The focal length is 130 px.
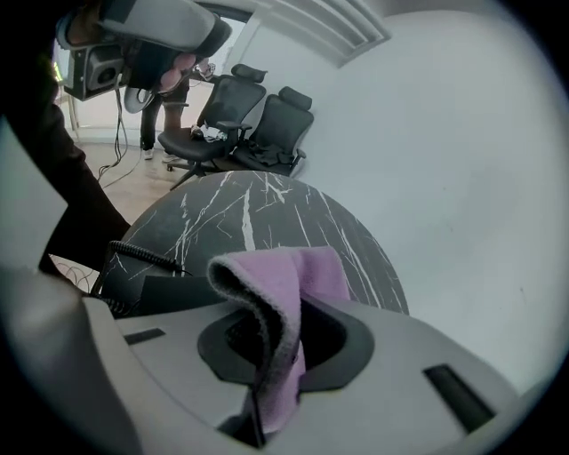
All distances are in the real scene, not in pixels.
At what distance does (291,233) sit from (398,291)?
461 millimetres

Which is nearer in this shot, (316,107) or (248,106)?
(248,106)

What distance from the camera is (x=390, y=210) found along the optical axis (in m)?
0.52

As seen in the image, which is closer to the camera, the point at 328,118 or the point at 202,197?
the point at 202,197

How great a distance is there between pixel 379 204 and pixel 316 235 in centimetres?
44.5

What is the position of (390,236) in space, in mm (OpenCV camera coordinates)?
(448, 47, 503)

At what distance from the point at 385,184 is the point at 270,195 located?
56.1 centimetres

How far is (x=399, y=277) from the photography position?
0.43 metres

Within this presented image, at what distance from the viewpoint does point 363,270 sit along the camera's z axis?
0.35m

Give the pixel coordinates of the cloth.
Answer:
(285, 285)

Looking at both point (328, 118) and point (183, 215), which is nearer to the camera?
point (183, 215)

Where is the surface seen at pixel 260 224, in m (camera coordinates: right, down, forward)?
(-0.059, -0.004, 0.281)

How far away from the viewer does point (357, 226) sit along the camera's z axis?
1.675 feet

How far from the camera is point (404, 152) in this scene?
0.46 m

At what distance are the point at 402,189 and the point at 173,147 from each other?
4.363 ft

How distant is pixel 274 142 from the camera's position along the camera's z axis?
1206 millimetres

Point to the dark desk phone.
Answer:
(173, 291)

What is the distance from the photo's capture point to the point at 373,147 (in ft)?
2.00

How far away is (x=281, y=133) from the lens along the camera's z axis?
1168 mm
